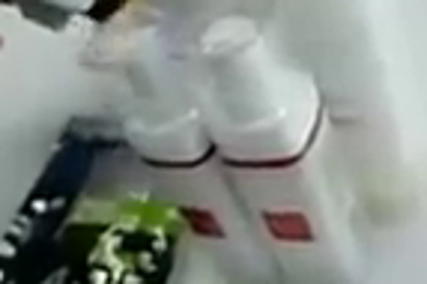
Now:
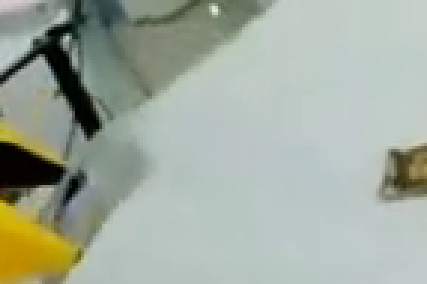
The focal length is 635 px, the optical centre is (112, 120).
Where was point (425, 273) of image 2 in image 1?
hidden
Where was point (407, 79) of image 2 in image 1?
out of view
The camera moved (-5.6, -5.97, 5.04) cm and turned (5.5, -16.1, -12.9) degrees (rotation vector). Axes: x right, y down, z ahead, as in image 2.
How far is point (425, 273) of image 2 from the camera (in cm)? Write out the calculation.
Same point in image 1: hidden, so can't triangulate
Estimated depth ≈ 32.9 cm
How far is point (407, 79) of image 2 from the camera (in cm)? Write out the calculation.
Same point in image 1: out of view, so can't triangulate
Estimated depth ≈ 53.5 cm
